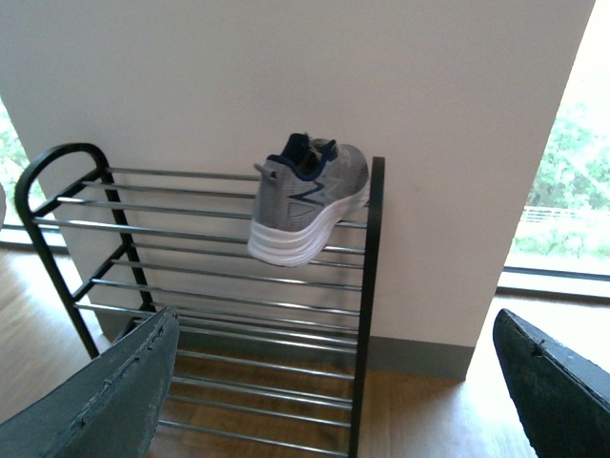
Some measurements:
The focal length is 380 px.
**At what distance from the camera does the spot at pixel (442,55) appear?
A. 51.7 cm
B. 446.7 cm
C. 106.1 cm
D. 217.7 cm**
A

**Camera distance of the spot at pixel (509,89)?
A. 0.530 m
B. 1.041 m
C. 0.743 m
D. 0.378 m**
A

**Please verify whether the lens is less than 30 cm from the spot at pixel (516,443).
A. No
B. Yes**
A

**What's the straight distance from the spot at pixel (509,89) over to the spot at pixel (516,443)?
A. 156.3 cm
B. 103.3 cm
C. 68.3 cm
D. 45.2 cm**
C

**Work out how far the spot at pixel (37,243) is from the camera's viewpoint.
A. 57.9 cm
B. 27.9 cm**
A

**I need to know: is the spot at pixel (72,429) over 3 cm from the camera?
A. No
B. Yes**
B

